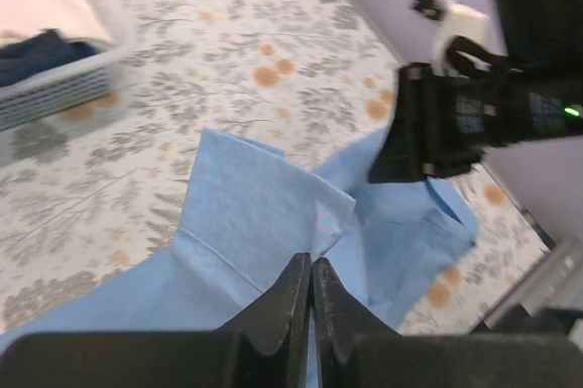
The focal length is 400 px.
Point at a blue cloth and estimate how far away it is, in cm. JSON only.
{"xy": [45, 51], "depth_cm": 38.6}
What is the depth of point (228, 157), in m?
0.205
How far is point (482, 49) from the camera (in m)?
0.318
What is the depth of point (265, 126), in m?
0.563
